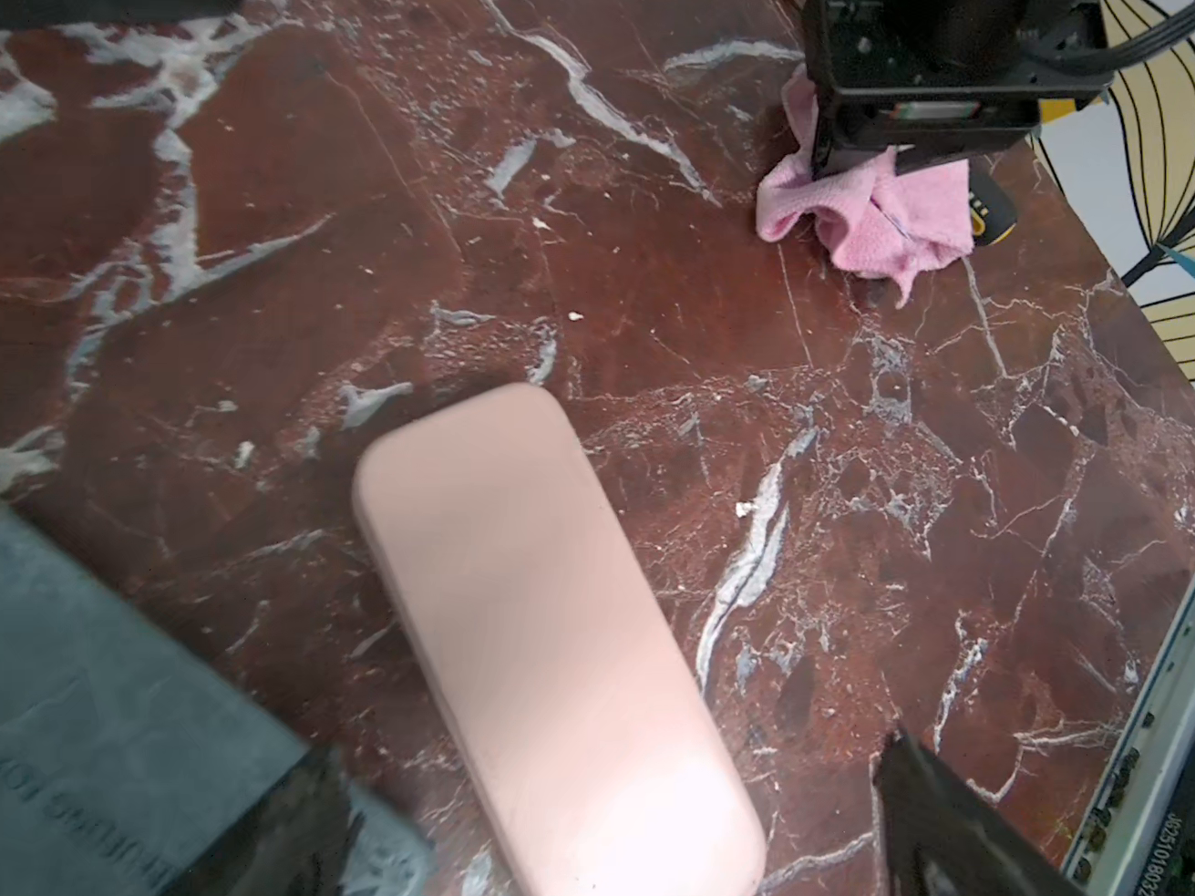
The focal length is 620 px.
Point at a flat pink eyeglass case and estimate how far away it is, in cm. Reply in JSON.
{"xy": [546, 631], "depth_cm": 18.2}
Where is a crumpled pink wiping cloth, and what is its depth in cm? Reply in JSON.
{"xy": [877, 229], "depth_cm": 29.5}
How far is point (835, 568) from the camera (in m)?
0.263
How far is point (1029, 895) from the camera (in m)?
0.063
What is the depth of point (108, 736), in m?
0.136
